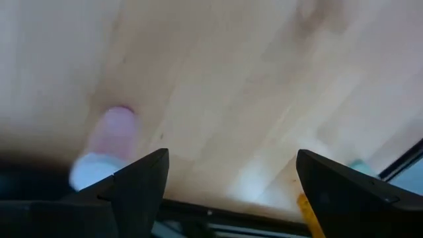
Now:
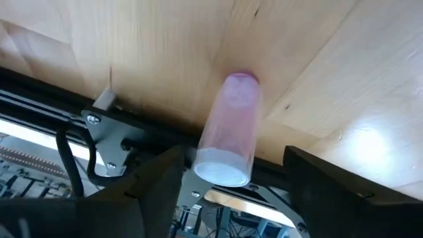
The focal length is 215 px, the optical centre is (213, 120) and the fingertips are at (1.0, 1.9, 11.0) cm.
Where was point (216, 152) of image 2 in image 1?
[93, 155]
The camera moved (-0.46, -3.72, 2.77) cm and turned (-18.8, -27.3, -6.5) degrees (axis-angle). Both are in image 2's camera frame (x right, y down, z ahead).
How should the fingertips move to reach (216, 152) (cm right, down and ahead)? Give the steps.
In image 1: (93, 155)
Lens distortion: small
Without the rotation = (93, 155) rotated by (18.8, 27.3, 6.5) degrees = (207, 76)
Parallax in y = 76 - 152 = -76 px
Pixels from centre = 76 - 120 = -44 px
Depth = (focal length * move down - pixels from centre * move ahead) / parallax = (215 * (-3.72) - (-44) * 2.77) / (-76) = (-799.8 - (-121.88)) / (-76) = -677.92 / (-76) = 8.9 cm
Right of the camera = (x - centre x) * depth / focal length = (216 - 213) * 8.9 / 215 = 0.1 cm
Down from the camera = (y - centre y) * depth / focal length = (152 - 120) * 8.9 / 215 = 1.3 cm
From the fingertips = (right, down, depth) - fingertips = (0.1, 1.3, 8.9) - (1.0, 1.9, 11.0) = (-0.9, -0.6, -2.1) cm
Between the fingers? maybe
